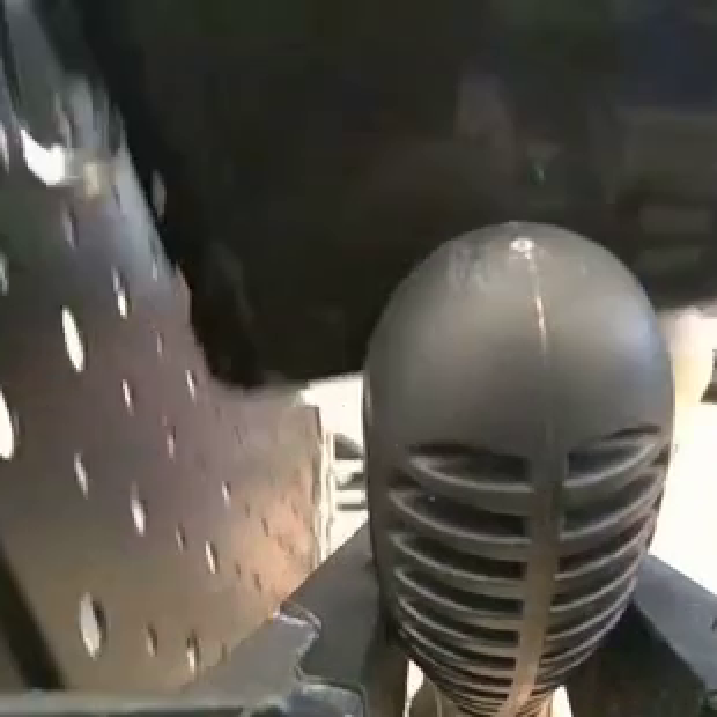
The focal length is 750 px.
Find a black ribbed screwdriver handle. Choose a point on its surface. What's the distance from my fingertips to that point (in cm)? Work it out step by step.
Where the fingertips would meet: pixel (492, 553), depth ~ 11.0 cm
Black ribbed screwdriver handle: pixel (521, 466), depth ~ 6.1 cm
Ahead = object depth - fingertip depth = 6.1 - 11.0 = -4.9 cm
Right of the fingertips ~ -0.2 cm
Down from the fingertips ~ -1.6 cm
Straight-line distance = sqrt(ahead**2 + right**2 + down**2) = sqrt((-4.9)**2 + (-0.2)**2 + (-1.6)**2) = 5.2 cm
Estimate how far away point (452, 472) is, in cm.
6.3
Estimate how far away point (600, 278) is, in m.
0.06
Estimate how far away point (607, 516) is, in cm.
6.4
